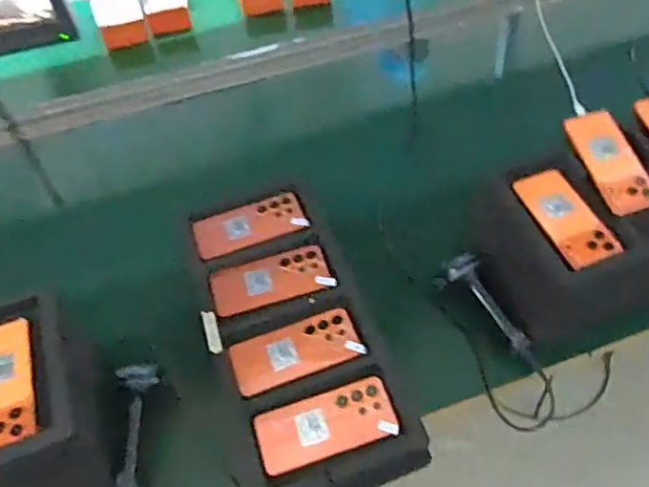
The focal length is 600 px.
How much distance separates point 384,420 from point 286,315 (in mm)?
202

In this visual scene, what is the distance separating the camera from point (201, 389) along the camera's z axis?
2.666 ft

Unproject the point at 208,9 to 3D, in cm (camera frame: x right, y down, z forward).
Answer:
(-27.0, -54.8, 142.8)

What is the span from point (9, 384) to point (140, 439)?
184mm

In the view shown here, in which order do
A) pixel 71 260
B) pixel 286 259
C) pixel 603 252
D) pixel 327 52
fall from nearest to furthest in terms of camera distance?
pixel 603 252 < pixel 286 259 < pixel 327 52 < pixel 71 260

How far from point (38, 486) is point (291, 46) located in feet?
3.074

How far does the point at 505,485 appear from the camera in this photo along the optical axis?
4.374 ft

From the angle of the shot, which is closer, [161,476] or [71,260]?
[161,476]

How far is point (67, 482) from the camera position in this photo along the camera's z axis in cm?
80.0

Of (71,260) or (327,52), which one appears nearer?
(327,52)

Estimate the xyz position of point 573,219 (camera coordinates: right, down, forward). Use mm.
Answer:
(335, -33, 796)

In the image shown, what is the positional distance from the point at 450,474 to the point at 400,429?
2.231 feet

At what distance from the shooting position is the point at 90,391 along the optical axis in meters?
0.840

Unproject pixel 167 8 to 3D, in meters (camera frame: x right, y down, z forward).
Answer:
(-0.352, -0.529, 1.378)

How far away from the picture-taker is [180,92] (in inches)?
51.43

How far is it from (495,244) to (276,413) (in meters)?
0.380

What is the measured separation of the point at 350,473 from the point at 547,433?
865mm

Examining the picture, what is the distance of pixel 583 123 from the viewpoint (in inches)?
33.70

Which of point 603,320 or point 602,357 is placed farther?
point 602,357

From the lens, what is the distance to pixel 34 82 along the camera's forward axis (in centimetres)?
139.5

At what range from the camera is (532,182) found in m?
0.832

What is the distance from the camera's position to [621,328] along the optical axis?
2.679 ft

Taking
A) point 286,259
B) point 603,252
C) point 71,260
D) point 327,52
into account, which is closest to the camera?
point 603,252
